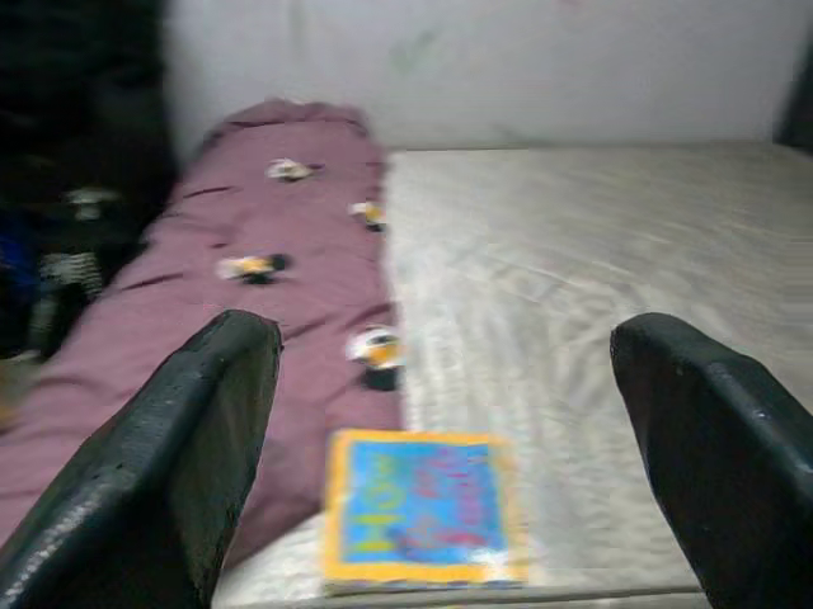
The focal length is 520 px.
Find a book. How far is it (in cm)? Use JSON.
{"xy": [426, 509], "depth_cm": 49.9}
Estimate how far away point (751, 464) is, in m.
0.06
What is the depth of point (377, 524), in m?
0.48
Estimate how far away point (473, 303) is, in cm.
81.9
